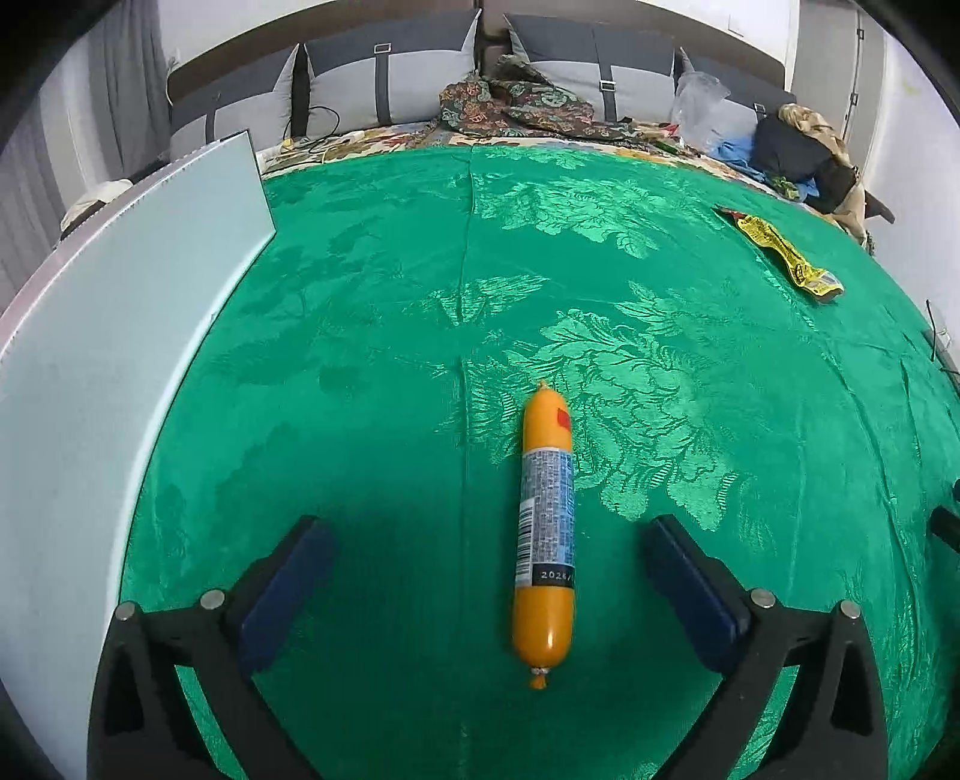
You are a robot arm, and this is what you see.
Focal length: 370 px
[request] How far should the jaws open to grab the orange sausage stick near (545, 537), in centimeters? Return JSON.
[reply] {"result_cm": 1.6}
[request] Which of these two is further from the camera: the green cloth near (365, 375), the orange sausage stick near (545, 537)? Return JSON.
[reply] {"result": "green cloth"}
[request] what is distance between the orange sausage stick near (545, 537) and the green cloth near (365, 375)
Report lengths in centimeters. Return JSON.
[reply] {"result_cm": 10.2}
